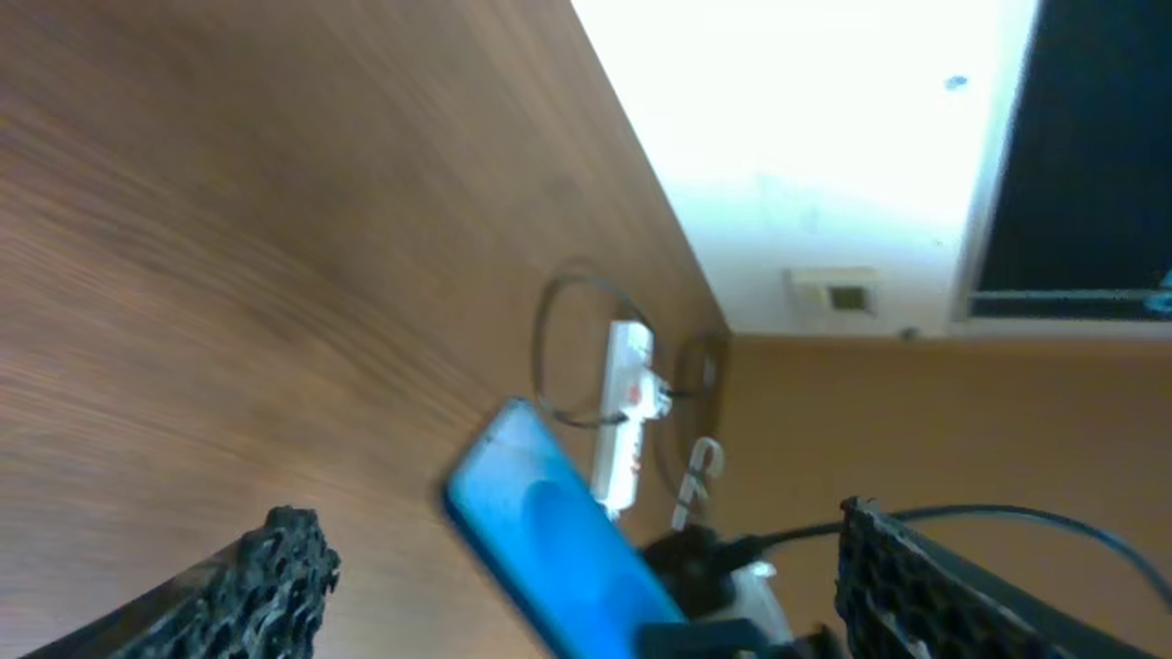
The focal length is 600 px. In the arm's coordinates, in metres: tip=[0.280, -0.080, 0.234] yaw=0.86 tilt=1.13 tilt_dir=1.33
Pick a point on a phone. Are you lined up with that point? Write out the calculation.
Phone: pixel (541, 522)
Where the gripper would land if it went straight down: left of the picture
Error right in the picture: about 0.089 m
Error up in the picture: about -0.036 m
Picture right, in the arm's axes = (cos(yaw), sin(yaw)) = (cos(0.86), sin(0.86)) = (0.652, 0.758)
Picture up, in the arm's axes = (-sin(yaw), cos(yaw)) = (-0.758, 0.652)
Move = error right * picture right + error up * picture up = 0.089 * (0.652, 0.758) + (-0.036) * (-0.758, 0.652) = (0.085, 0.044) m
Goal = tip + move = (0.280, -0.080) + (0.085, 0.044) = (0.365, -0.036) m
Distance to move = sqrt(0.085^2 + 0.044^2) = 0.096 m
Lined up (within 0.02 m)? 0.096 >= 0.02, so no
